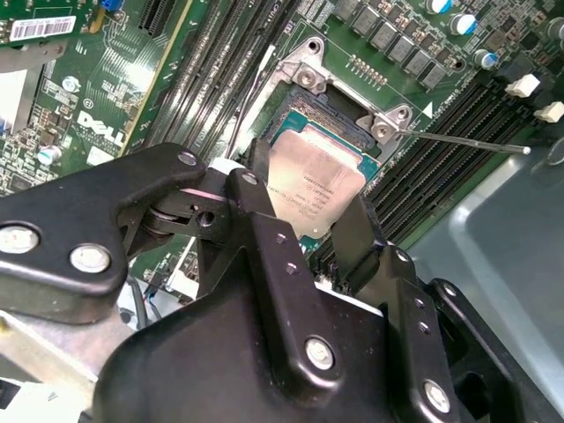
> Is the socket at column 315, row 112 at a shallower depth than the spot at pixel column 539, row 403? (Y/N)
N.
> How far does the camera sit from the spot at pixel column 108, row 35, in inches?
The depth is 6.5 in.
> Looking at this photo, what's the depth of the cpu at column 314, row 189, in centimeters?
Somewhere near 15.0 cm.
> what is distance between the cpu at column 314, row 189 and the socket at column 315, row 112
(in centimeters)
Roughly 4.9 cm in a straight line.
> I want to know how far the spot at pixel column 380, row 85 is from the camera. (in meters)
About 0.170 m.
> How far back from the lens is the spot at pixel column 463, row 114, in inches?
I'd say 6.8 in.
